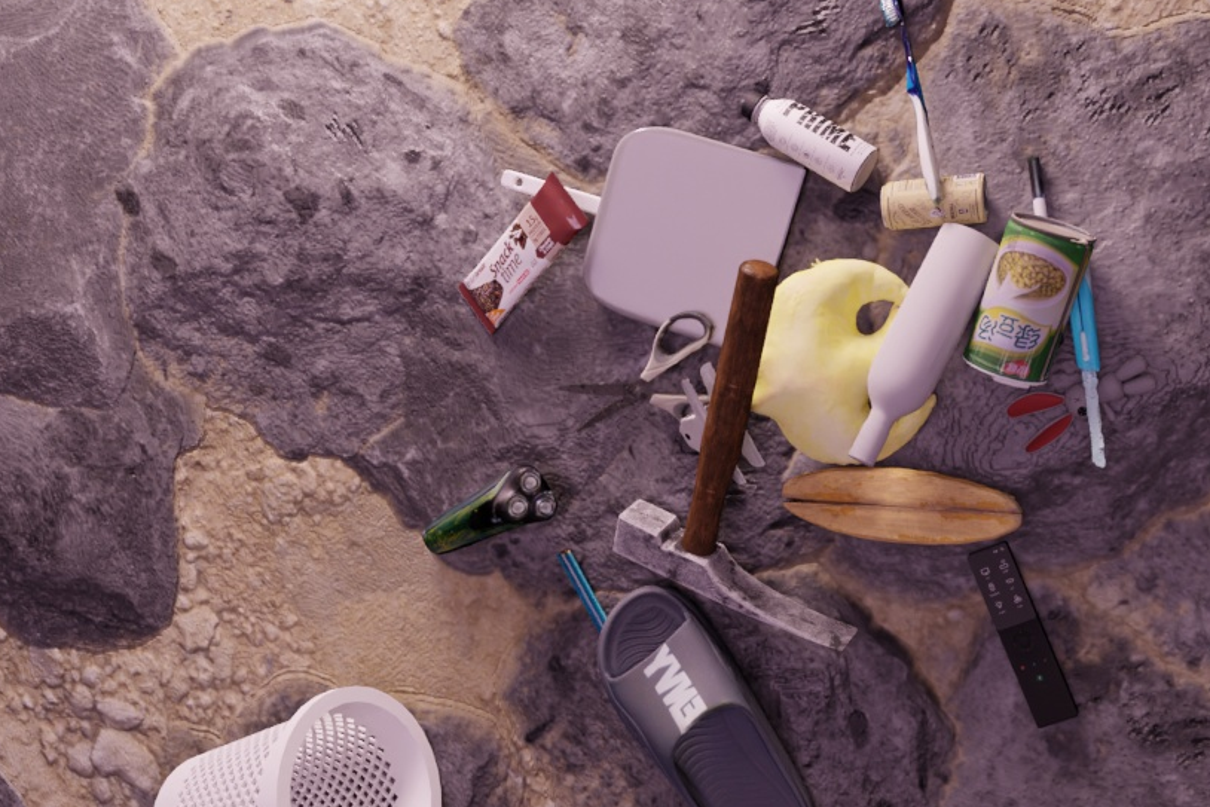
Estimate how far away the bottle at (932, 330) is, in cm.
105.8
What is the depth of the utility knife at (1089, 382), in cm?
104.2
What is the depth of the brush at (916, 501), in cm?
110.3
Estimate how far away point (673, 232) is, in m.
1.145
